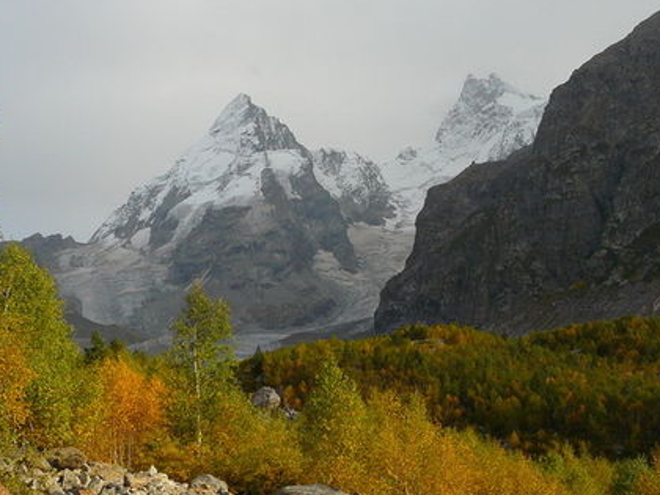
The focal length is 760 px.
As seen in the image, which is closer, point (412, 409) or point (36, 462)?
point (36, 462)

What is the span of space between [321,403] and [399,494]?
10638mm

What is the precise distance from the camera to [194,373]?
66.1m

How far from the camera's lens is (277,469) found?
167 feet

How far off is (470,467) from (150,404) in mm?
27988

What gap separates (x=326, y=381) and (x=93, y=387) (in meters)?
18.1

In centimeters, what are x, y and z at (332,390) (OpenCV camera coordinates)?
(15, 1099, 5864)

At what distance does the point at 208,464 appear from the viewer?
5180 cm

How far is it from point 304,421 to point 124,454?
14761 mm

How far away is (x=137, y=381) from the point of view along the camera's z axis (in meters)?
71.9

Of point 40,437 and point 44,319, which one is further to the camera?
point 44,319

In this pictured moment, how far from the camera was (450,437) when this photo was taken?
212 ft

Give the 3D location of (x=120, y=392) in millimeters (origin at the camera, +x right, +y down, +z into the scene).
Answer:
(-18142, 12500, 65375)

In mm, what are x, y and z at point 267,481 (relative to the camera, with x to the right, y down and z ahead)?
(-4094, 15363, 50004)

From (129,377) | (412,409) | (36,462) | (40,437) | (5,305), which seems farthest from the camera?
(129,377)

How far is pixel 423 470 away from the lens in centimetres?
4948

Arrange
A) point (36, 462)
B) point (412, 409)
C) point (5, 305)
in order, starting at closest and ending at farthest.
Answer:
point (36, 462)
point (5, 305)
point (412, 409)

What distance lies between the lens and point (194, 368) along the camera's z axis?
218ft

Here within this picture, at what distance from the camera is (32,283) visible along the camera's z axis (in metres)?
52.6

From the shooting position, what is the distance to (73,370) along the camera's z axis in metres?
56.6

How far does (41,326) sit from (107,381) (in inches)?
743

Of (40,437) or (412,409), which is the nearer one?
(40,437)

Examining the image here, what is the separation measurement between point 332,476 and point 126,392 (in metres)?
24.0
